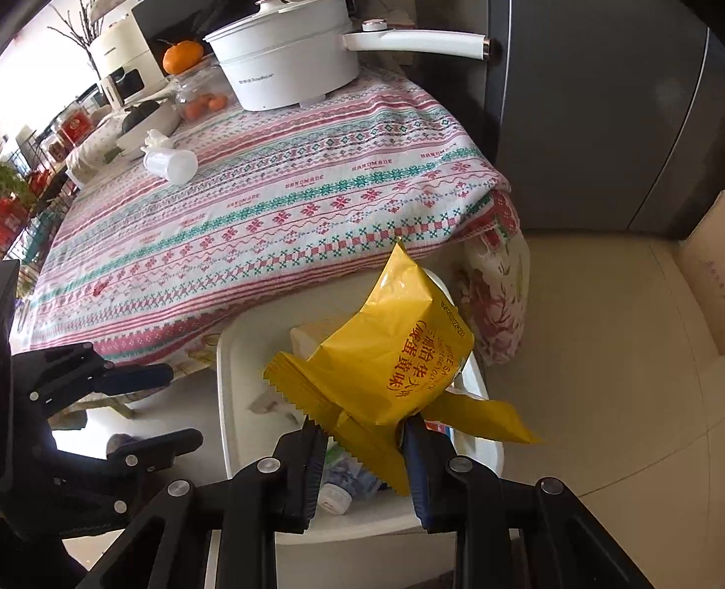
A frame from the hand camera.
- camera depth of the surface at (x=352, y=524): 187 mm.
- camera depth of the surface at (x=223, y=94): 487 mm.
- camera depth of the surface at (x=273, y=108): 405 mm.
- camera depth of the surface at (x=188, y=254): 282 mm.
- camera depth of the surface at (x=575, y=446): 378 mm.
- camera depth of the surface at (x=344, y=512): 227 mm.
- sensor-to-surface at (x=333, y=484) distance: 244 mm.
